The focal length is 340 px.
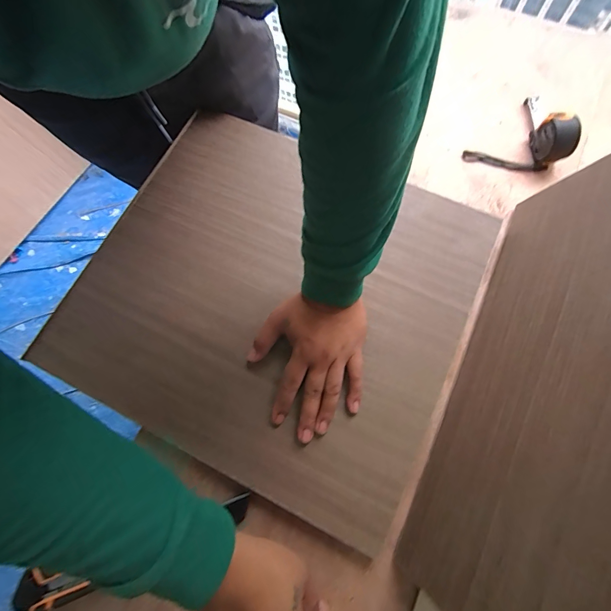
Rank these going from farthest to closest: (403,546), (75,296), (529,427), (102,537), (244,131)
(244,131)
(75,296)
(403,546)
(529,427)
(102,537)

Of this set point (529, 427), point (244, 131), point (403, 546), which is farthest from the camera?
point (244, 131)

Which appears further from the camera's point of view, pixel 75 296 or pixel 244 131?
pixel 244 131

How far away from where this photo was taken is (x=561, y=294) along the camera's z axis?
330 mm

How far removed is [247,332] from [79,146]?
0.422 m

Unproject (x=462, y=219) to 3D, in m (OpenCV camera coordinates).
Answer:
(0.208, -0.113, 0.451)

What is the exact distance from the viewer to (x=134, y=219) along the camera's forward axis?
469 millimetres

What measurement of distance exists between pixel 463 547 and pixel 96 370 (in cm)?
41.5

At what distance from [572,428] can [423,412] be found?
0.490 feet

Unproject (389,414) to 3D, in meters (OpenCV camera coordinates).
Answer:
(0.095, 0.125, 0.389)

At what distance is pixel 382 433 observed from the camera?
383 mm

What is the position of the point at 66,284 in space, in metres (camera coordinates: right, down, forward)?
(-0.781, -0.069, 1.118)

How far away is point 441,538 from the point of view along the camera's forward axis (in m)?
0.317

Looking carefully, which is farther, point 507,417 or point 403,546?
point 403,546

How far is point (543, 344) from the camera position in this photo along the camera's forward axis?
0.320 m

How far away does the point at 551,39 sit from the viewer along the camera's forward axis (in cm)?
56.7

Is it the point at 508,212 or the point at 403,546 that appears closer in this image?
the point at 403,546

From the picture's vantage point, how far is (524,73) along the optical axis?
540mm

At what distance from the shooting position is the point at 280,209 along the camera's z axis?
18.44 inches

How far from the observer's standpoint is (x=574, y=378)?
27.7cm

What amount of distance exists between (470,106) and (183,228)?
0.472 metres

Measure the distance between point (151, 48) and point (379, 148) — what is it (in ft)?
0.757

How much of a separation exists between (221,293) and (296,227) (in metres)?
0.132
